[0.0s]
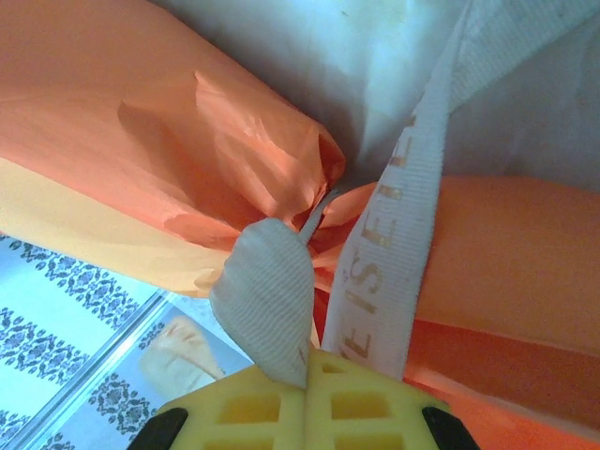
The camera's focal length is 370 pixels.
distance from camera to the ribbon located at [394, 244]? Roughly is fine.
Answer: 0.09 m
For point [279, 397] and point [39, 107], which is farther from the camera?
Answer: point [39, 107]
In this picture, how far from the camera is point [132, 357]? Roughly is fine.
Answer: 0.79 m
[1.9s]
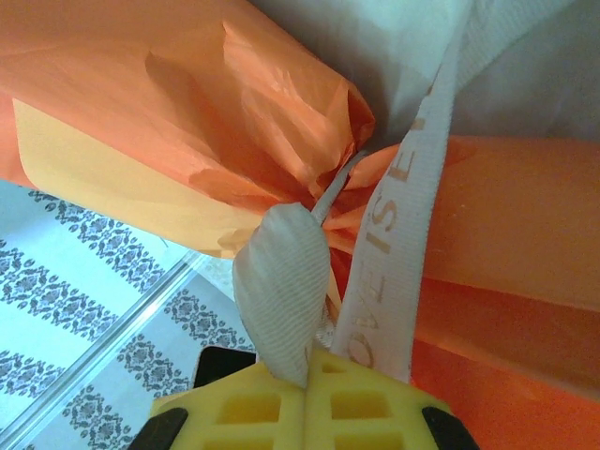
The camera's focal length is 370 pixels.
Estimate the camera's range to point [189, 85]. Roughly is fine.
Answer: 0.11 m
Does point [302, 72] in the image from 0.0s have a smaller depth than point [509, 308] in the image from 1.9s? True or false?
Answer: false
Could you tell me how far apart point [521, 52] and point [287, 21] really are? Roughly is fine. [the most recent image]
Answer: 0.08 m
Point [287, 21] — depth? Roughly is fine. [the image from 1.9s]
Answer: 0.13 m
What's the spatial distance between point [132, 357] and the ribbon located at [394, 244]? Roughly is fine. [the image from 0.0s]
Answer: 0.84 m
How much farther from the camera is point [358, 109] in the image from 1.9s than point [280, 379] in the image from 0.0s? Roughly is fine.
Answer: 0.04 m
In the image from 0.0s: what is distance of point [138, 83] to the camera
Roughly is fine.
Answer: 0.10 m
